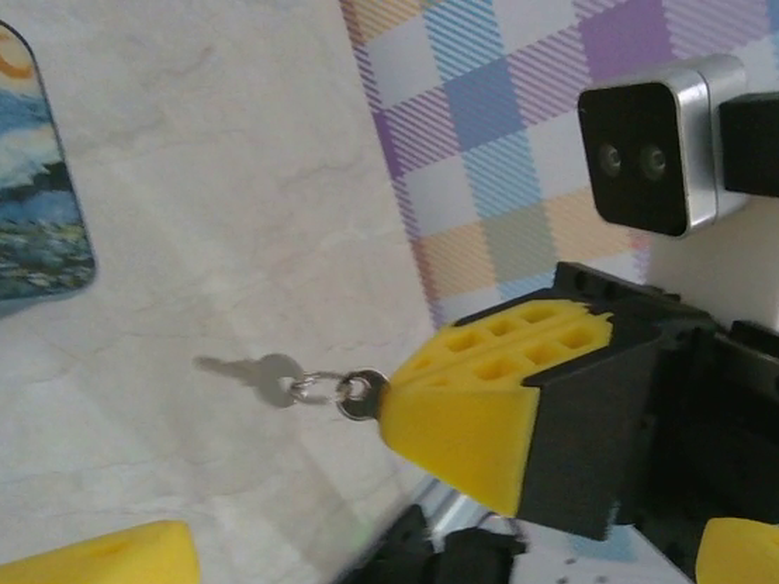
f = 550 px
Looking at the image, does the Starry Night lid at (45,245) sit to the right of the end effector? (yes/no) no
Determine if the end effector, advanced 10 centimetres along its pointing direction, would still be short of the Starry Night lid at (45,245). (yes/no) yes
